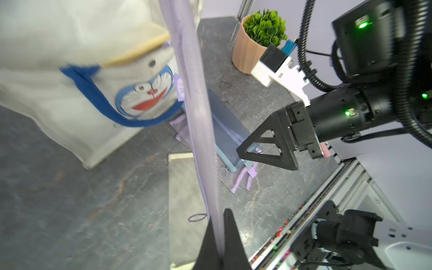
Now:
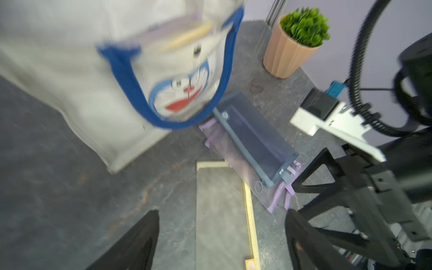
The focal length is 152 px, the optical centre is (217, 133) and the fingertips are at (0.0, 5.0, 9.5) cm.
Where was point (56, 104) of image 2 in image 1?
[27, 112]
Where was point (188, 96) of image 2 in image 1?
[153, 97]
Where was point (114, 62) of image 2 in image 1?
[75, 78]
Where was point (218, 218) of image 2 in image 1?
[188, 201]
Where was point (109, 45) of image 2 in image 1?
[70, 66]
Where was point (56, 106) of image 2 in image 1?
[28, 114]
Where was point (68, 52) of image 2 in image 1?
[36, 71]
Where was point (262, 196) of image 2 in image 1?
[226, 180]
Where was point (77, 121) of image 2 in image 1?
[50, 125]
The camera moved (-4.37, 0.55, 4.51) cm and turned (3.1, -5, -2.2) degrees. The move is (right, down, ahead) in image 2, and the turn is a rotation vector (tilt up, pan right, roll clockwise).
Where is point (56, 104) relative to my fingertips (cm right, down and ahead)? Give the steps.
In image 1: (27, 112)
Lens distortion: small
With the camera's turn undone = (27, 112) rotated by (-3.1, 5, 2.2) degrees = (59, 116)
Parallax in y = 116 - 104 = 12 px
Pixels from centre = 116 - 133 = -17 px
Depth = (focal length × move down - pixels from centre × move ahead) / parallax = (152 × 0.55 - (-17) × 4.51) / 12 = (83.6 - (-76.67)) / 12 = 160.27 / 12 = 13.4 cm
Right of the camera ≈ -14.3 cm
Down from the camera ≈ -2.4 cm
From the fingertips = (right, down, depth) - fingertips = (-14.3, -2.4, 13.4) - (0.0, 5.0, 9.5) = (-14.3, -7.4, 3.9) cm
Between the fingers? no
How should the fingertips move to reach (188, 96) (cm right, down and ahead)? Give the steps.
In image 1: (153, 97)
Lens distortion: small
With the camera's turn undone = (153, 97) rotated by (-3.1, 5, 2.2) degrees = (170, 105)
Parallax in x = 170 - 188 = -18 px
Pixels from centre = 170 - 217 = -47 px
Depth = (focal length × move right - pixels from centre × move ahead) / parallax = (152 × (-4.37) - (-47) × 4.51) / (-18) = (-664.24 - (-211.97)) / (-18) = -452.27 / (-18) = 25.1 cm
Right of the camera ≈ -4.8 cm
Down from the camera ≈ -5.7 cm
From the fingertips = (right, down, depth) - fingertips = (-4.8, -5.7, 25.1) - (0.0, 5.0, 9.5) = (-4.8, -10.7, 15.6) cm
Between the fingers? no
